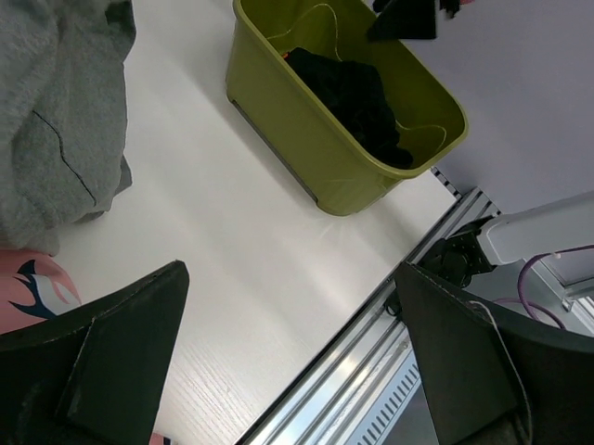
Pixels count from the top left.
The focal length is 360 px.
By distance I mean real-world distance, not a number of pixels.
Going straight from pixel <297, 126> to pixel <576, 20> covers 47 centimetres.
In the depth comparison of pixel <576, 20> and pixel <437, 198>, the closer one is pixel <576, 20>.
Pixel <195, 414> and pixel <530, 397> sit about 42 centimetres from each other.
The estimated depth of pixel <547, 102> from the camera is 64 centimetres.
